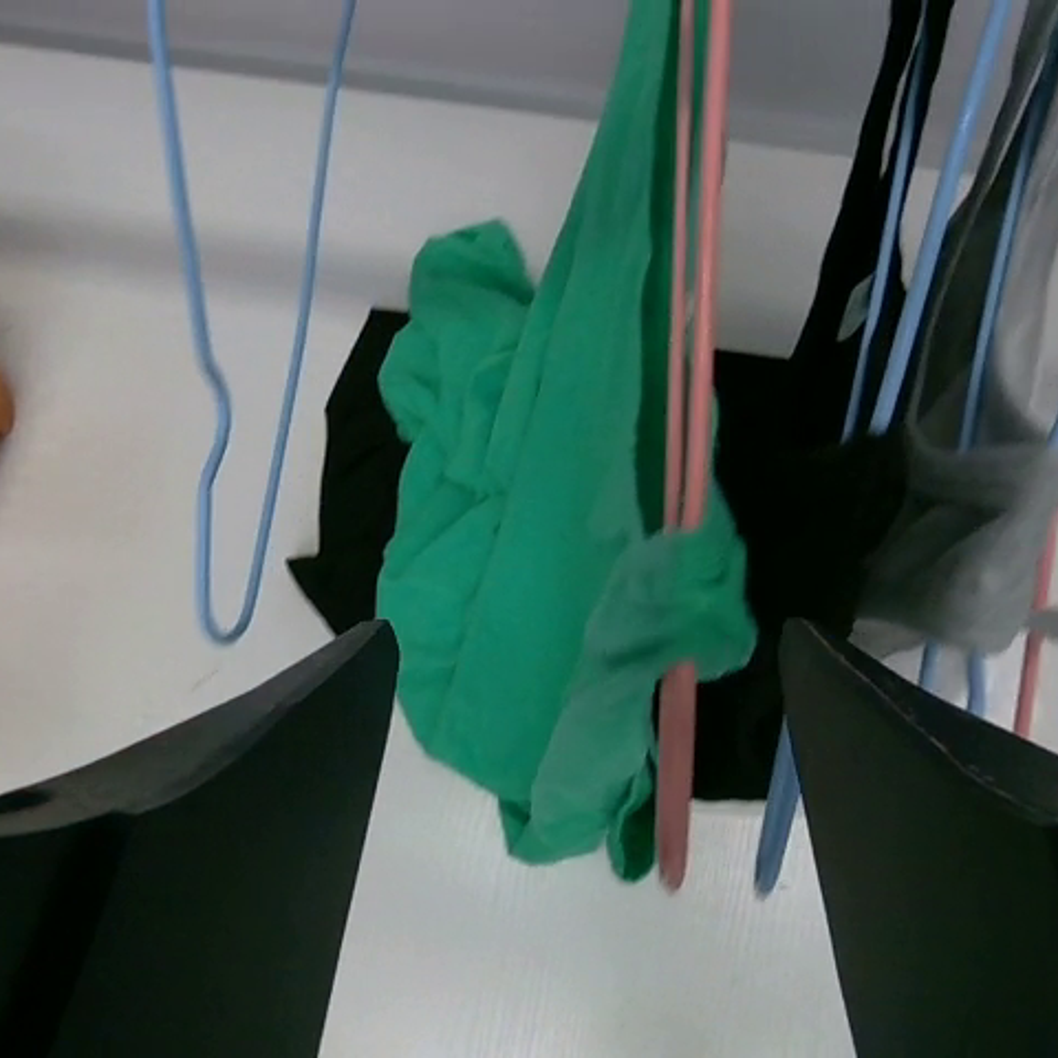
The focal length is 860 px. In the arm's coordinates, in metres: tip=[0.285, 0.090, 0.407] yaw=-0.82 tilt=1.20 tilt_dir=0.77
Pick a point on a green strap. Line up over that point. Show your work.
Green strap: at (545, 510)
Where the gripper would land: (606, 734)
Error right in the image ≈ -0.039 m
Error up in the image ≈ 0.140 m
Image right, in the arm's axes = (cos(yaw), sin(yaw)) = (cos(-0.82), sin(-0.82)) = (0.682, -0.731)
Image up, in the arm's axes = (-sin(yaw), cos(yaw)) = (0.731, 0.682)
Move = error right * image right + error up * image up = -0.039 * (0.682, -0.731) + 0.140 * (0.731, 0.682) = (0.076, 0.124) m
New position = tip + move = (0.285, 0.090) + (0.076, 0.124) = (0.361, 0.214) m
Length of the move = sqrt(0.076^2 + 0.124^2) = 0.145 m
Lined up before moving (within 0.02 m)? 0.145 >= 0.02, so no
